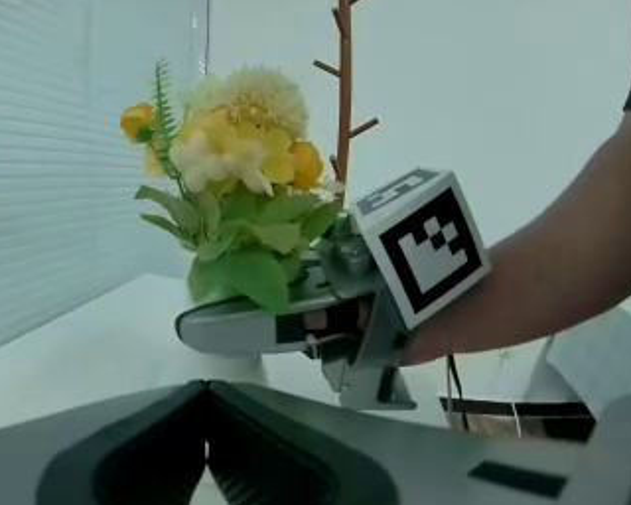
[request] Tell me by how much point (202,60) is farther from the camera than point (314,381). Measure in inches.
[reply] 18.7
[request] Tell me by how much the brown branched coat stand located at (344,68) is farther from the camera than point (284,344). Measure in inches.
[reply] 23.2
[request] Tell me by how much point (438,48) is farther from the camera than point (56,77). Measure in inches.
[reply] 29.2
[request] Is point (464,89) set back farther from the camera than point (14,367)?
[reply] Yes.
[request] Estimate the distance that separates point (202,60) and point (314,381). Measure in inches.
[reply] 40.9
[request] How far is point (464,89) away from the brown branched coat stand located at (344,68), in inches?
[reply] 24.2
